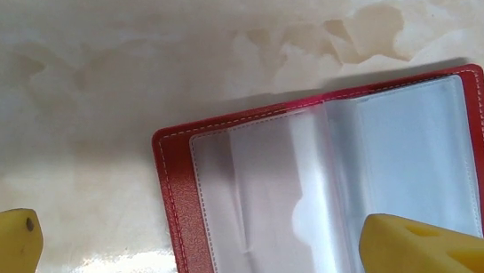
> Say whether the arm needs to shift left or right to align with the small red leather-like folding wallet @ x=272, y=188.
right
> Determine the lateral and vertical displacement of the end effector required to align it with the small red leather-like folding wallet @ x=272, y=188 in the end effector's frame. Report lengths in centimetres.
right by 3.2; down by 3.2
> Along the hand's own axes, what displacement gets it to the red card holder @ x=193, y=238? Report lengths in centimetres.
left by 0.3; down by 4.8; forward by 4.1
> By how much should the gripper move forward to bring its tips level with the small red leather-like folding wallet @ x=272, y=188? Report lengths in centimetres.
5.5
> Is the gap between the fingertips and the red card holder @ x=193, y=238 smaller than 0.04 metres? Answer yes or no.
No
